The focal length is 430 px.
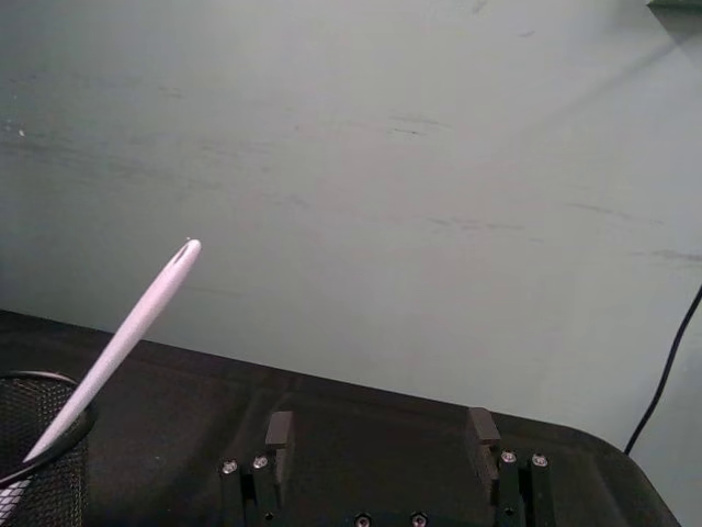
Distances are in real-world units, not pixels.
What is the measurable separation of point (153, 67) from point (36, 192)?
333 millimetres

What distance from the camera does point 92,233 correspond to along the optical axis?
2.606 feet

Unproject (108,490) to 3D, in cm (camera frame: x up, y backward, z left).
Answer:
(-15.2, -28.8, 16.3)

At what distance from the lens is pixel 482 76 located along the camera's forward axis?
0.64 m

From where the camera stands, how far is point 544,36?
609 mm

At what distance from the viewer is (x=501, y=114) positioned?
64.4cm

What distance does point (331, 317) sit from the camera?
0.77 m

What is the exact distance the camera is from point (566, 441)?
40.8 cm

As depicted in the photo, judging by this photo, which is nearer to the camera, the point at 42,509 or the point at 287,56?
the point at 42,509

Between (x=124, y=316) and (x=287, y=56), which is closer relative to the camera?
(x=287, y=56)

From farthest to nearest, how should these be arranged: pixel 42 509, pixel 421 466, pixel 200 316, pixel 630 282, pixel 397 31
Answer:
pixel 200 316 > pixel 630 282 > pixel 397 31 > pixel 421 466 > pixel 42 509

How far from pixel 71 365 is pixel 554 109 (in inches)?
27.11

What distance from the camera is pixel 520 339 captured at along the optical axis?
72.8 cm

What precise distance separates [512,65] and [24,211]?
0.89 meters

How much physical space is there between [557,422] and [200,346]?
665 millimetres

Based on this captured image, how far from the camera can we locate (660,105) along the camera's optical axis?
1.999 ft

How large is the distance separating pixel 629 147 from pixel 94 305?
3.149 feet

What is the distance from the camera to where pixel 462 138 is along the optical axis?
0.66 metres

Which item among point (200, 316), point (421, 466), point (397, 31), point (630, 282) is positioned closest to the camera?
point (421, 466)

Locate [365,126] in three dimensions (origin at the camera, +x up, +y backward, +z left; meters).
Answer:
(0.216, -0.677, -0.024)

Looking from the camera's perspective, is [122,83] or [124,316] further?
[124,316]

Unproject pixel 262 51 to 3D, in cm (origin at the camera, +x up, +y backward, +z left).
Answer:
(33.3, -67.1, 13.7)

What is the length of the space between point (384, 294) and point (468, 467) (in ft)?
1.32
